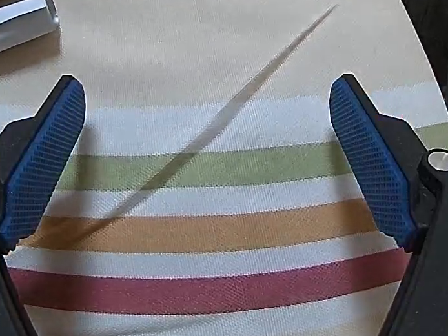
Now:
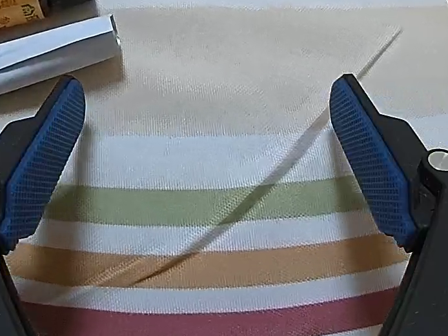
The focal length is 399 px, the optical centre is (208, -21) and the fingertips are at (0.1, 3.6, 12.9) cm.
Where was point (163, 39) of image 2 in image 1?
[99, 17]
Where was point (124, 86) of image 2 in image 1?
[59, 59]
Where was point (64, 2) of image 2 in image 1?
out of view
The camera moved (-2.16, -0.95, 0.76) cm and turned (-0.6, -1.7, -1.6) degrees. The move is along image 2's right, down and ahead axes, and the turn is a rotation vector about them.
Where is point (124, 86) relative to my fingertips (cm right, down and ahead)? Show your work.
Same point in image 1: (59, 59)
Lens distortion: too large to triangulate
Estimated depth: about 12.8 cm
Right of the camera: about -2.8 cm
Down from the camera: about 3.6 cm
Offset = (right, down, depth) - fingertips = (-2.8, 3.6, 12.8) - (0.1, 3.6, 12.9) = (-2.9, 0.0, -0.1) cm
Between the fingers? maybe
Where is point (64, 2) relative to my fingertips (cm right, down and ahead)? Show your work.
Same point in image 1: out of view, so can't triangulate
Estimated depth: about 13.9 cm
Right of the camera: about -5.3 cm
Down from the camera: about 0.8 cm
Offset = (right, down, depth) - fingertips = (-5.3, 0.8, 13.9) - (0.1, 3.6, 12.9) = (-5.4, -2.8, 1.0) cm
Between the fingers? no
